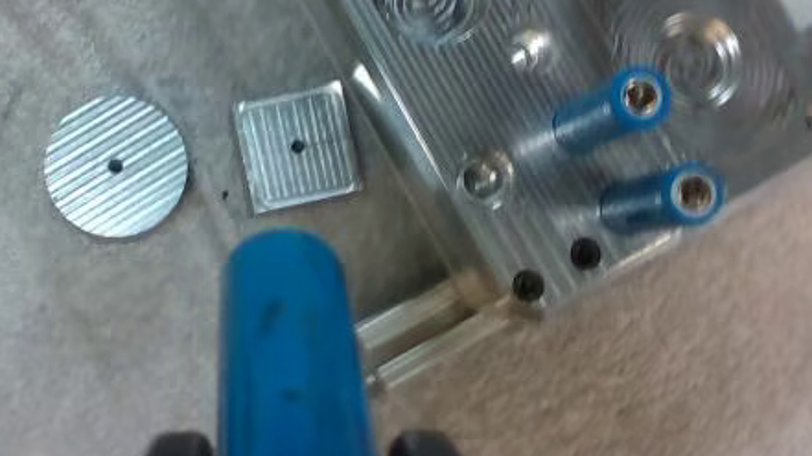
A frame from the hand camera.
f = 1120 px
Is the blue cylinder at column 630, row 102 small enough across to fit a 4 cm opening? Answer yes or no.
Yes.
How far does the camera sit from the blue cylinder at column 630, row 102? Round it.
33 cm.
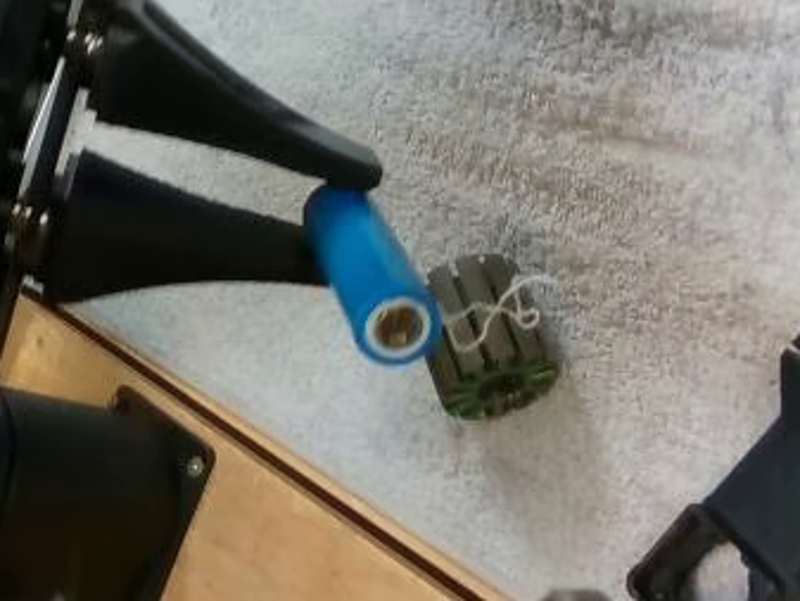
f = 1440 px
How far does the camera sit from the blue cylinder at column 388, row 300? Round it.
30 cm.
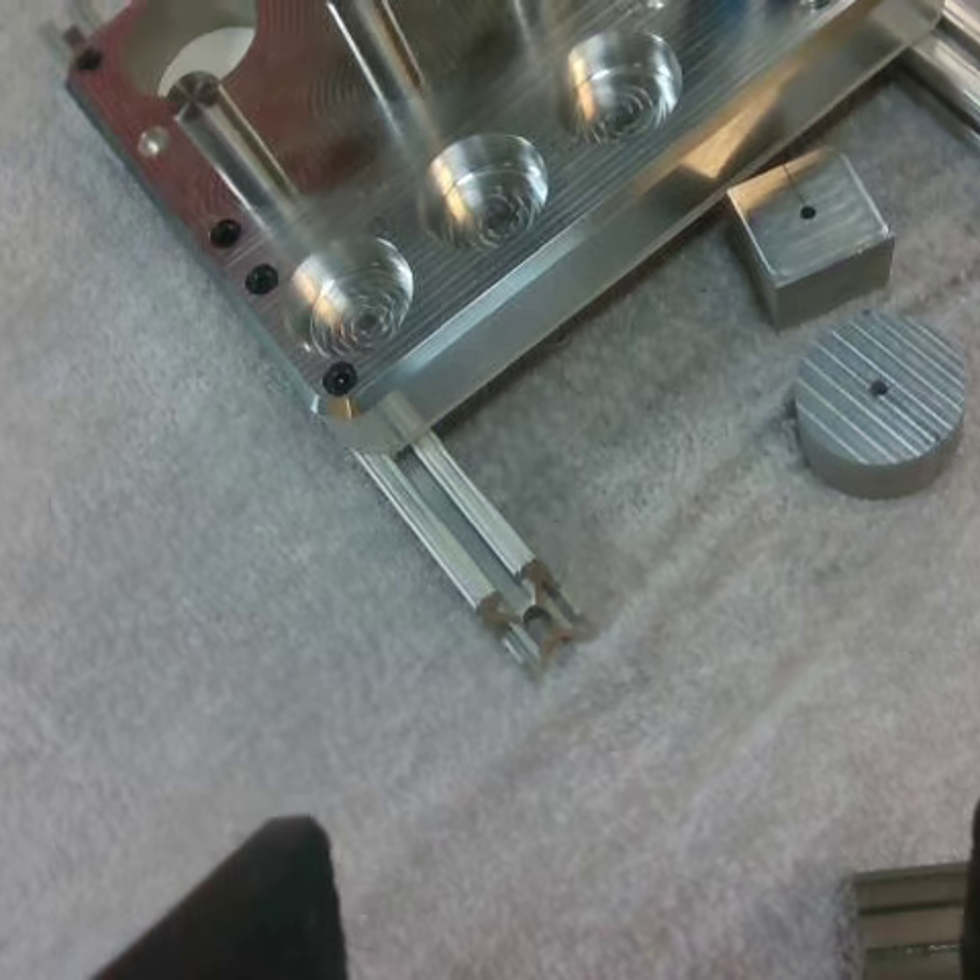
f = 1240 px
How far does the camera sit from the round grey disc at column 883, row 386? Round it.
37 cm.
